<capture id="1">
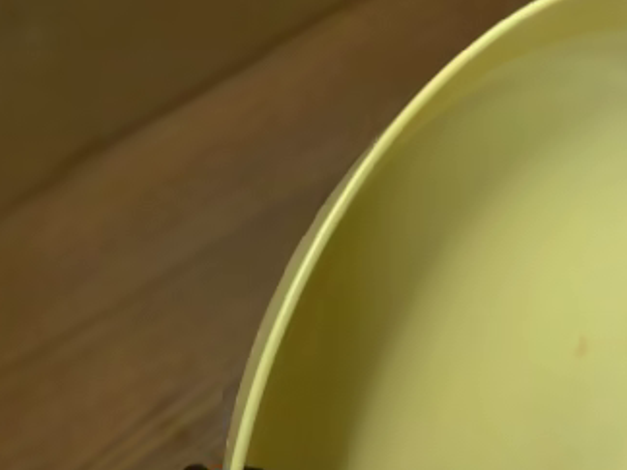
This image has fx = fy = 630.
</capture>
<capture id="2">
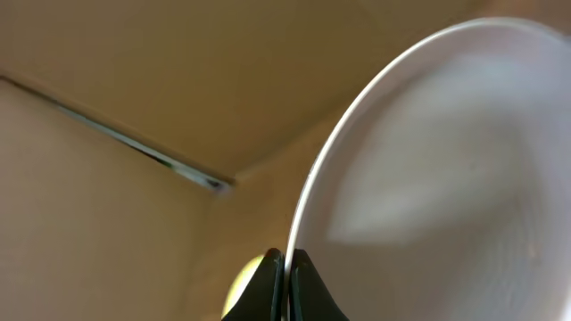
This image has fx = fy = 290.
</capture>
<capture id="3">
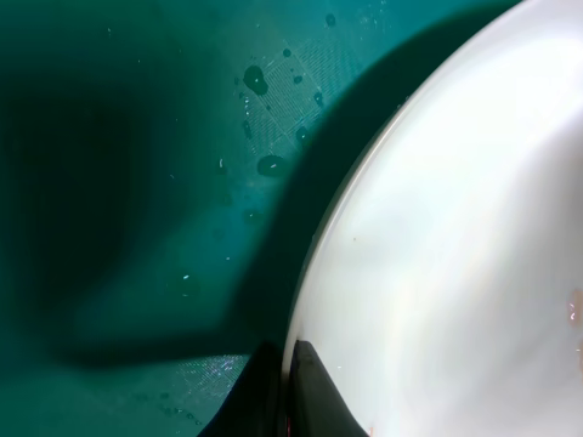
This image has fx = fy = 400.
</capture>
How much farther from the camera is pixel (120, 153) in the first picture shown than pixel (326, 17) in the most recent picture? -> 45.1 centimetres
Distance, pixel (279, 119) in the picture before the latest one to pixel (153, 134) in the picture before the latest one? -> around 34.0 centimetres
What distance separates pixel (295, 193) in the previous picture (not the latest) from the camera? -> around 63.7 centimetres
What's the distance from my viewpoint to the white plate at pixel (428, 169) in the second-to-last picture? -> around 10.7 centimetres
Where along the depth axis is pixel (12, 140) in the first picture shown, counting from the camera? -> around 48.8 centimetres
